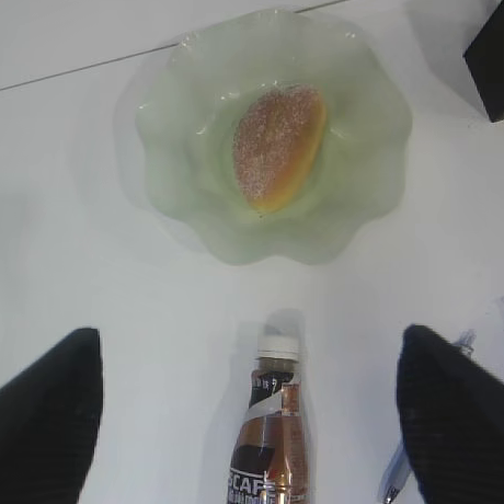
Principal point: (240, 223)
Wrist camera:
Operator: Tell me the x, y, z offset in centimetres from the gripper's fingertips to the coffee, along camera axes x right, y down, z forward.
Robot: (1.7, 12.7, 25.7)
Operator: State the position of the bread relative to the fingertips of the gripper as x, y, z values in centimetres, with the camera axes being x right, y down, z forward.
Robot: (2.7, -9.0, 29.2)
